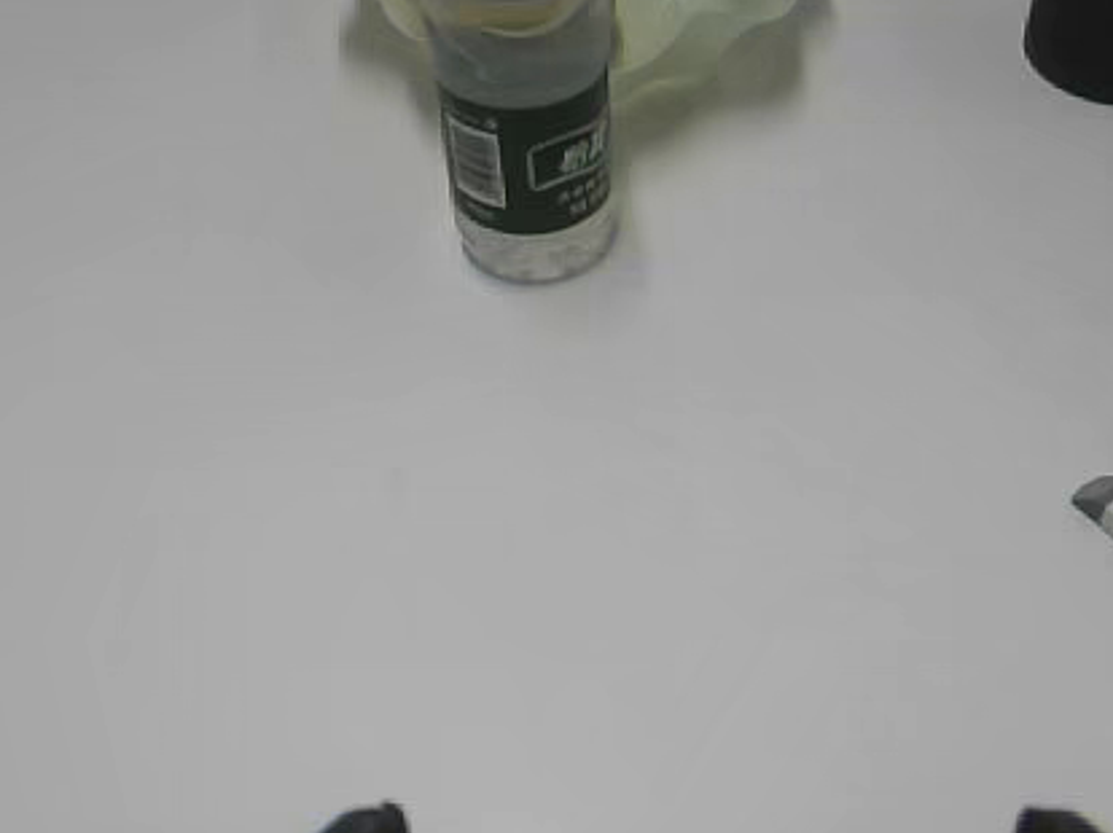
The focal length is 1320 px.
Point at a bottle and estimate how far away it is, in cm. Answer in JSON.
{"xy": [522, 20], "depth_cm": 40.5}
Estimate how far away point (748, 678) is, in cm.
39.0
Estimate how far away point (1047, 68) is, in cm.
55.7
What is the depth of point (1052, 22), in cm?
54.6
